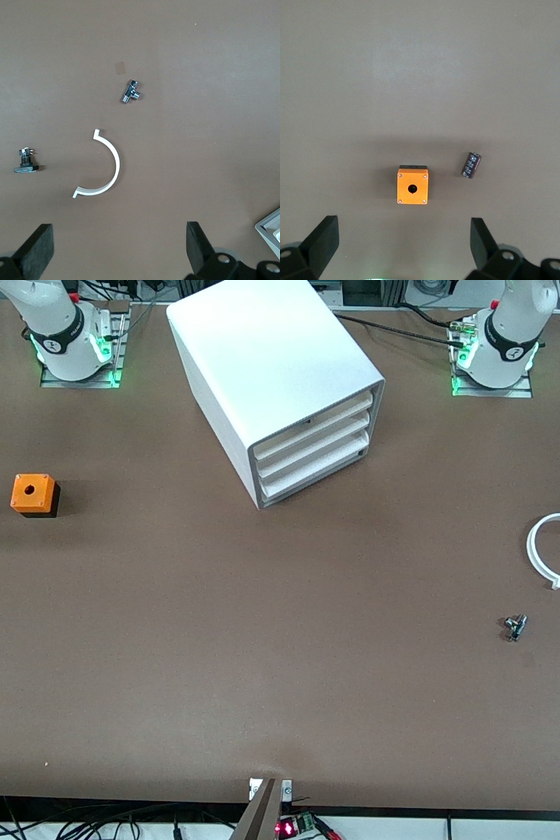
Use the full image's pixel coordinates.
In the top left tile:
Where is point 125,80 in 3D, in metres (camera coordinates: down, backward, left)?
(-0.153, -0.581, 0.037)

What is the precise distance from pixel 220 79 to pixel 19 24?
526 millimetres

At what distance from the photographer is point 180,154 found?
1.992 ft

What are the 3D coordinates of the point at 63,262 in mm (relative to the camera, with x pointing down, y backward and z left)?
(352, -637, 221)

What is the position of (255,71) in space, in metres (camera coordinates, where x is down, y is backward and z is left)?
(-0.175, -0.585, -0.298)

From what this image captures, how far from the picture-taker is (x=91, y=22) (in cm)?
56.2

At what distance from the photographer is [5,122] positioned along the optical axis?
58.7cm

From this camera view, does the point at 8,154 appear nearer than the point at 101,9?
No

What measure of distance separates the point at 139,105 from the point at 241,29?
319 millimetres

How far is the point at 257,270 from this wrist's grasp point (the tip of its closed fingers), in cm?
9.1

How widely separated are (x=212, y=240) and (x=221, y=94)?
1.335 ft

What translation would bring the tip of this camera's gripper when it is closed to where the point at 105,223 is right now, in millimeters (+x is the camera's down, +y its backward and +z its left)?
(170, -463, 83)

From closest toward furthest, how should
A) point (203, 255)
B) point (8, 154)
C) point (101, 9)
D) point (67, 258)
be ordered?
point (203, 255) < point (101, 9) < point (8, 154) < point (67, 258)

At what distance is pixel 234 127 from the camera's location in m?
0.601

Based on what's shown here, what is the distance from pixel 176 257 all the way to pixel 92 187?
31.2 cm

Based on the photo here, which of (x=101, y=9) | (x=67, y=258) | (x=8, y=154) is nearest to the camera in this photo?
(x=101, y=9)

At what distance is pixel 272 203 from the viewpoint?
62.9 cm

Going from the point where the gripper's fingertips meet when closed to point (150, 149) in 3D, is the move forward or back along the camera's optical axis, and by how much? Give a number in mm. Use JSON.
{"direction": "forward", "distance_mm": 441}

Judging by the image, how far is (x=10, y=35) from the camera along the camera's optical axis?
562mm

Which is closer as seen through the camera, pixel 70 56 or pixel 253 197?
pixel 70 56

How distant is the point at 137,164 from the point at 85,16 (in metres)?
0.398

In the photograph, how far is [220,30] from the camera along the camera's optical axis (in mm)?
571

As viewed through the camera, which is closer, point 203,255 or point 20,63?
point 203,255

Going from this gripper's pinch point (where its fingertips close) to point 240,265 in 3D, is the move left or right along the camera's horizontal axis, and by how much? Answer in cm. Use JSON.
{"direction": "right", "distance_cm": 6.0}

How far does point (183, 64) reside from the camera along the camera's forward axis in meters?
0.579

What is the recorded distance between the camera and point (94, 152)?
0.602 metres
